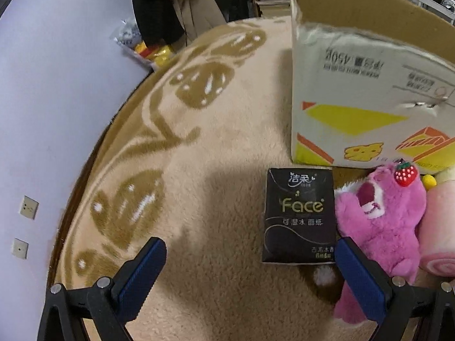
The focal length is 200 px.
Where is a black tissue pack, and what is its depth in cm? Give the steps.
Pixel: (298, 220)
Edge pixels: (264, 214), (335, 218)
Apparent size = sqrt((335 - 264)^2 + (218 - 214)^2) = 71 px
True size ≈ 4.6 cm
Distance from the camera = focal length * true size / apparent size = 200 * 4.6 / 71 = 13.0 cm
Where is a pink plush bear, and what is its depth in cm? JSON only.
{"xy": [383, 226], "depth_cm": 10.1}
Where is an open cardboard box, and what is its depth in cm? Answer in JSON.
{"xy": [377, 93], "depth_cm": 7.4}
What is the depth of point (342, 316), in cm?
9.7
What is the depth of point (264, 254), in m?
0.118
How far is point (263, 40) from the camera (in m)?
0.268
